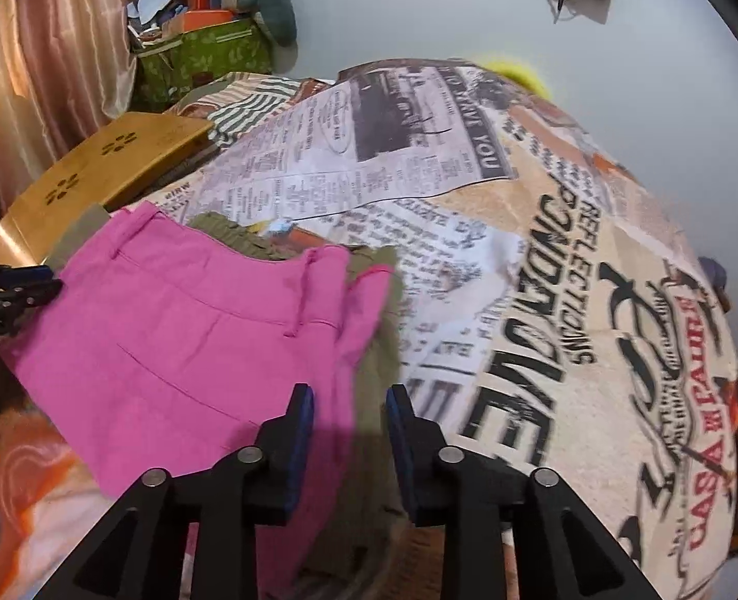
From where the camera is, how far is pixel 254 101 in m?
0.564

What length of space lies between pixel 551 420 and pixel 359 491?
91 millimetres

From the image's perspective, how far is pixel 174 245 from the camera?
0.591ft

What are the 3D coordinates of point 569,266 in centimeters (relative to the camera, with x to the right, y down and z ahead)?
(17.6, -3.2, 23.9)

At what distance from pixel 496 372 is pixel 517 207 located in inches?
6.67

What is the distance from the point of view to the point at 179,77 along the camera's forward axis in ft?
2.783

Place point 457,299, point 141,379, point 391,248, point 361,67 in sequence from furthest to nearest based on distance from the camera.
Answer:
point 361,67, point 391,248, point 457,299, point 141,379

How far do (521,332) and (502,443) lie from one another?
73 mm

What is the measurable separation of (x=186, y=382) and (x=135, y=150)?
1.598ft

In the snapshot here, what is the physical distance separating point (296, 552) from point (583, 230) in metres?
0.330

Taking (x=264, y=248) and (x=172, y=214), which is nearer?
(x=264, y=248)

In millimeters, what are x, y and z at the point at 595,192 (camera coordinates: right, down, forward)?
(251, -120, 272)

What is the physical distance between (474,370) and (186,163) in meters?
0.522

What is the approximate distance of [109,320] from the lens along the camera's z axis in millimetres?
142

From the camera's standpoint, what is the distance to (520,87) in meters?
0.330

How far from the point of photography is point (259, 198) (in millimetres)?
262

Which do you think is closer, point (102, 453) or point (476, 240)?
point (102, 453)

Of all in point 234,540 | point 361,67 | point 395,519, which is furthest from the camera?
point 361,67

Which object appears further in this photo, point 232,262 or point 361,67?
point 361,67

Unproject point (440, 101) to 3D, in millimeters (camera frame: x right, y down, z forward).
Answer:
(81, -214, 291)

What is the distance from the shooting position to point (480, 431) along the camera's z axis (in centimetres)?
12.2

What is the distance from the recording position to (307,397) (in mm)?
104

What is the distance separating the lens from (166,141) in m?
0.396
